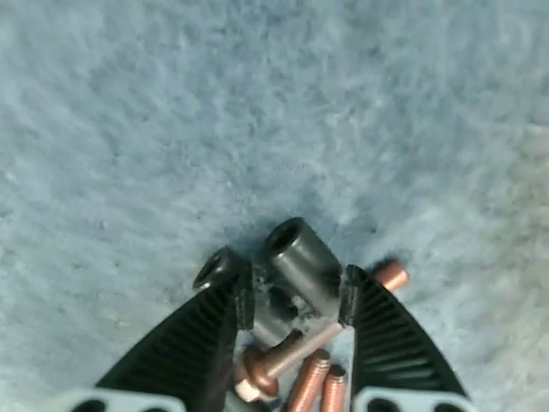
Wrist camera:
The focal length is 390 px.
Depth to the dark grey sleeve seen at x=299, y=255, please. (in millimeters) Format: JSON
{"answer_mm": 115}
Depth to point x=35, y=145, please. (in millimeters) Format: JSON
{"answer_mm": 121}
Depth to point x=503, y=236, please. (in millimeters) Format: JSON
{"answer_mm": 132}
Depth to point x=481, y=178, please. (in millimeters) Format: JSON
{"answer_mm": 124}
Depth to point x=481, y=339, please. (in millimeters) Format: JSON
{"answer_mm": 149}
